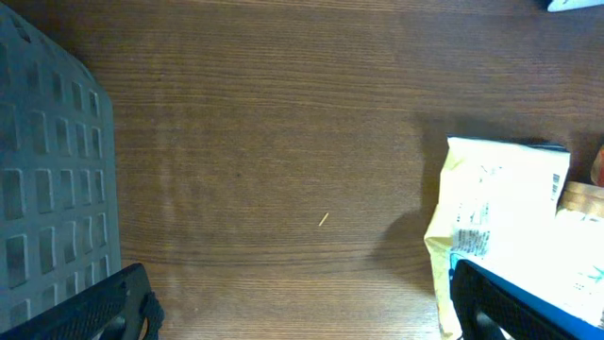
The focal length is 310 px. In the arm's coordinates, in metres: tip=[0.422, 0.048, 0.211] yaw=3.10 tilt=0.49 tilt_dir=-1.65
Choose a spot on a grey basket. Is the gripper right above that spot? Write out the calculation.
Grey basket: at (59, 232)
Where the gripper would land: (297, 210)
Offset right in the picture ≈ -0.171 m
Offset up in the picture ≈ -0.008 m
Picture right, in the arm's axes = (cos(yaw), sin(yaw)) = (cos(3.10), sin(3.10)) = (-0.999, 0.042)
Picture up, in the arm's axes = (-sin(yaw), cos(yaw)) = (-0.042, -0.999)
Move = offset right × picture right + offset up × picture up = -0.171 × (-0.999, 0.042) + (-0.008) × (-0.042, -0.999) = (0.171, 0.001) m
Goal = tip + move = (0.422, 0.048) + (0.171, 0.001) = (0.593, 0.049) m
Length of the move = √(0.171² + 0.001²) = 0.171 m
Lined up (within 0.02 m)? 0.171 ≥ 0.02, so no
